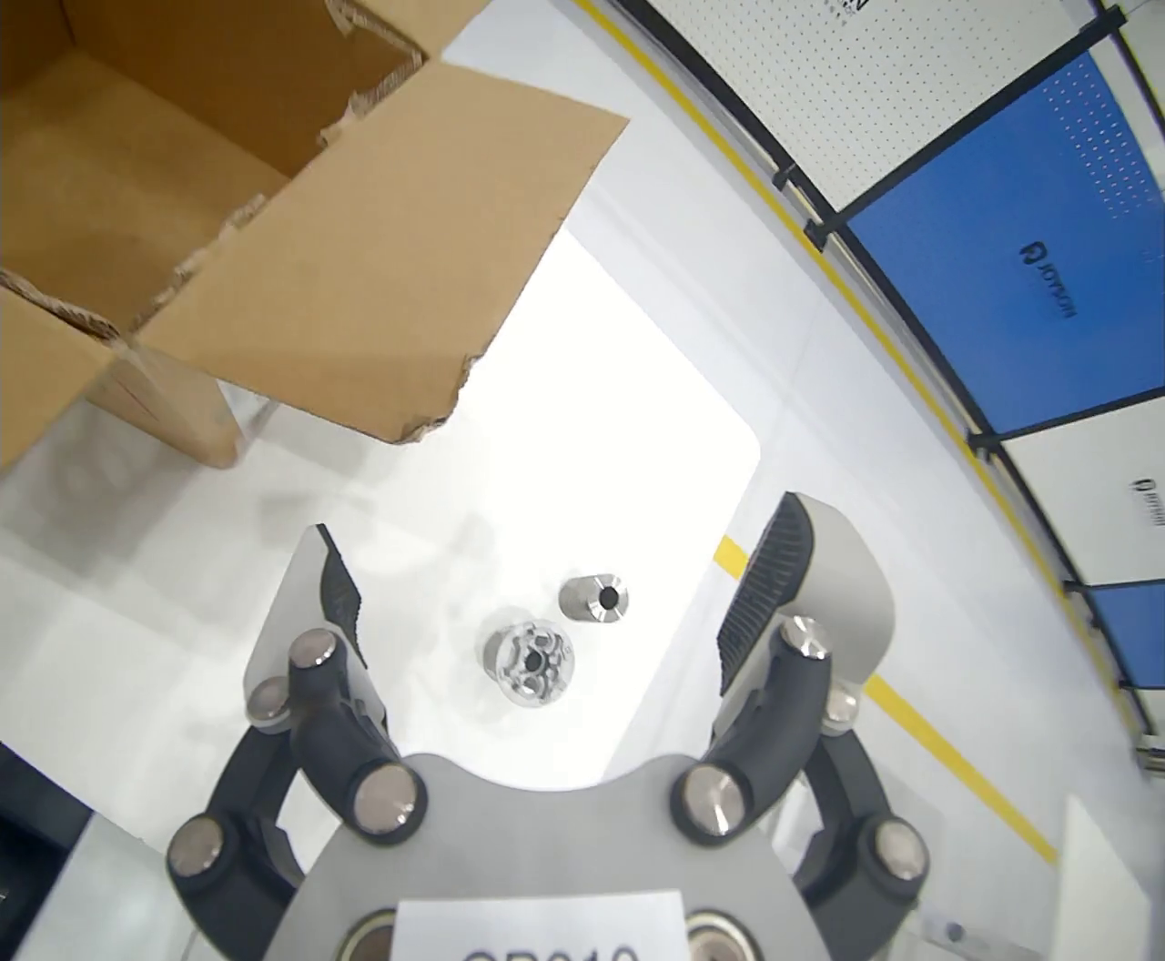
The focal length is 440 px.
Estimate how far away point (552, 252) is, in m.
0.440
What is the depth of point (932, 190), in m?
1.640
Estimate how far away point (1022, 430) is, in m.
2.120
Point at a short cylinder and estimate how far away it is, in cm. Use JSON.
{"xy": [594, 596], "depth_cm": 32.6}
